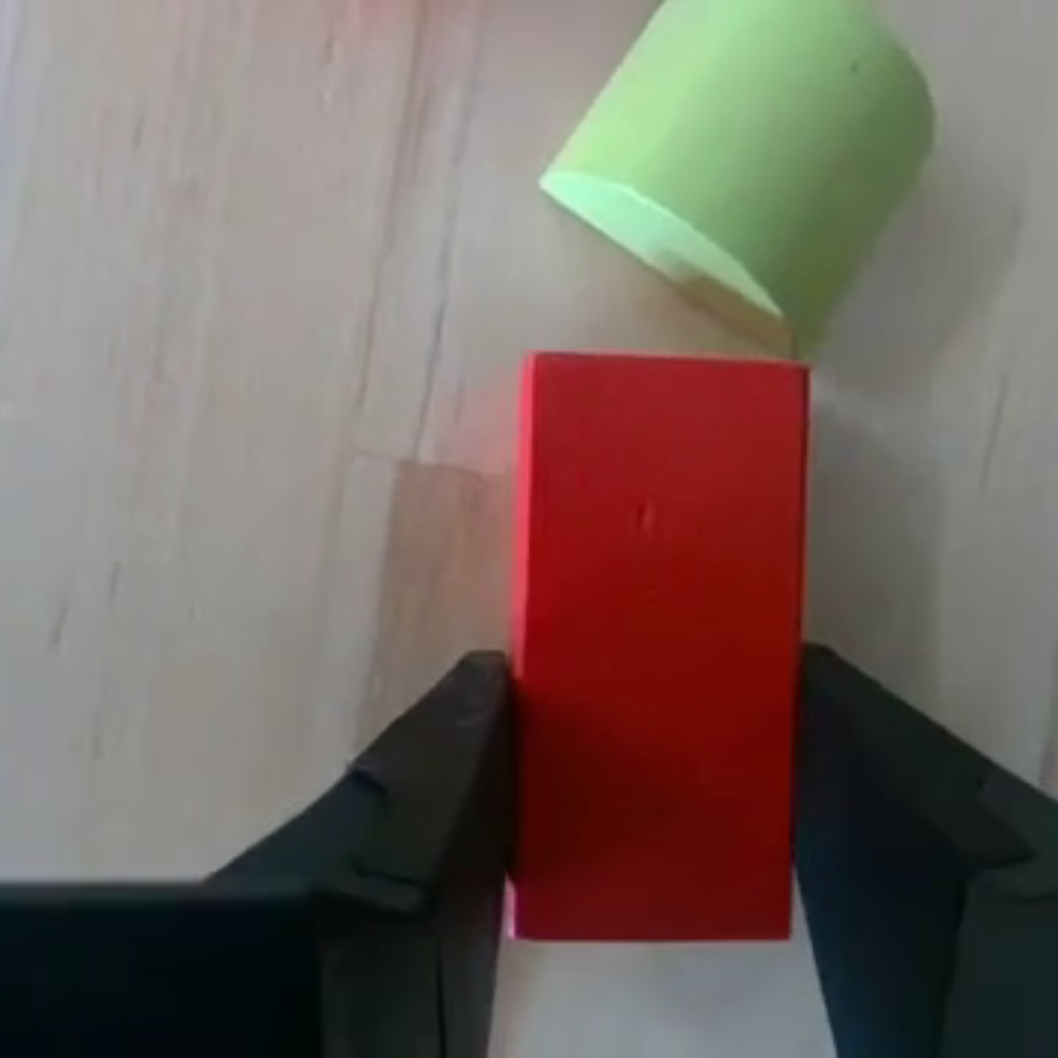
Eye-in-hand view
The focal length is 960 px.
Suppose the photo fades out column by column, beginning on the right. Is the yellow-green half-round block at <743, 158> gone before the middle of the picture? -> yes
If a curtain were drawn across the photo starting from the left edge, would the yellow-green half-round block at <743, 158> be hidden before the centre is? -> no
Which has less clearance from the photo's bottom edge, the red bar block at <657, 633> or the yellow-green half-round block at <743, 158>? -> the red bar block
